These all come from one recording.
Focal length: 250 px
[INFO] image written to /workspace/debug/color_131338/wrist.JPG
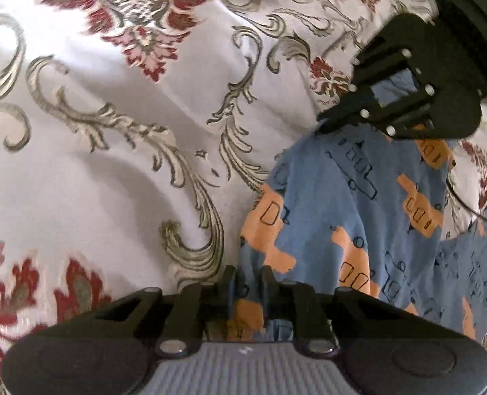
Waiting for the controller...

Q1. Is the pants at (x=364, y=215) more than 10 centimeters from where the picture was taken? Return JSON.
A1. {"answer": true}

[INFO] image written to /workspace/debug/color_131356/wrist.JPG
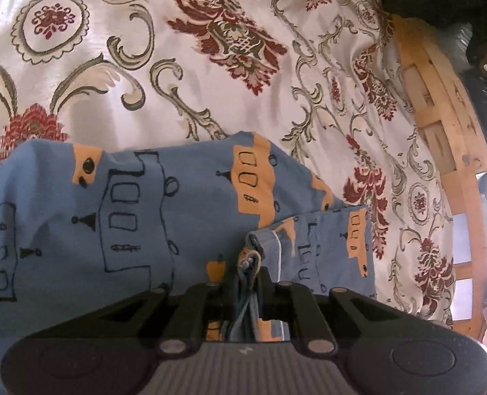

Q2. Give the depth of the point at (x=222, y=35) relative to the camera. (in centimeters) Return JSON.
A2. {"answer_cm": 23.3}

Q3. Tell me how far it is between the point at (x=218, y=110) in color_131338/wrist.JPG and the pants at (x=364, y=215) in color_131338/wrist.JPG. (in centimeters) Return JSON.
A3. {"answer_cm": 16.1}

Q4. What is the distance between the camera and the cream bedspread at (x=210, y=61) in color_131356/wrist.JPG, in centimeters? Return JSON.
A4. {"answer_cm": 21.3}

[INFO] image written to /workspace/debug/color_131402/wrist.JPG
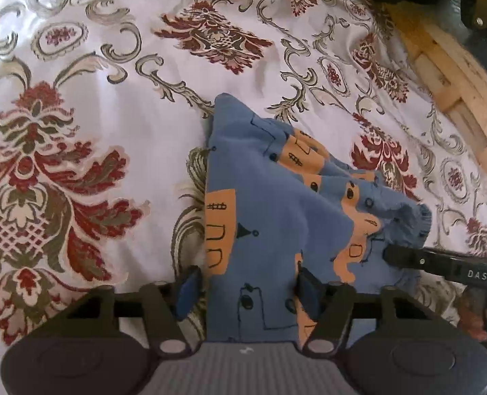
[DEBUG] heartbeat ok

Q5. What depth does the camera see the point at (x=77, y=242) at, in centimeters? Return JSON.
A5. {"answer_cm": 11.8}

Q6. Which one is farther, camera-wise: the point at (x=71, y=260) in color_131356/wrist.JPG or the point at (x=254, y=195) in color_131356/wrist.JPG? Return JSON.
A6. {"answer": "point at (x=254, y=195) in color_131356/wrist.JPG"}

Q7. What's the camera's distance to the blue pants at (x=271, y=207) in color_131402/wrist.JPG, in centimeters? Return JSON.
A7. {"answer_cm": 15.6}

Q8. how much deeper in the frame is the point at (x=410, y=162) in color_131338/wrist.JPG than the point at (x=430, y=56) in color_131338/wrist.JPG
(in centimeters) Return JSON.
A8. {"answer_cm": 10.5}

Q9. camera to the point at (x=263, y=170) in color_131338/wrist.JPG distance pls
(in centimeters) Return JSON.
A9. {"answer_cm": 20.3}

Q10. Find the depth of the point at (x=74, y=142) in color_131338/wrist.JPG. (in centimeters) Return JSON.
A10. {"answer_cm": 11.4}

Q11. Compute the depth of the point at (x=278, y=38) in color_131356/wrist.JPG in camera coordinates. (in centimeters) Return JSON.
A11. {"answer_cm": 30.5}

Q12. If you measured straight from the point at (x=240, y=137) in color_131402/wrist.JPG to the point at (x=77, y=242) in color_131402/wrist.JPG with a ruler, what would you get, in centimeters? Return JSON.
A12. {"answer_cm": 12.8}

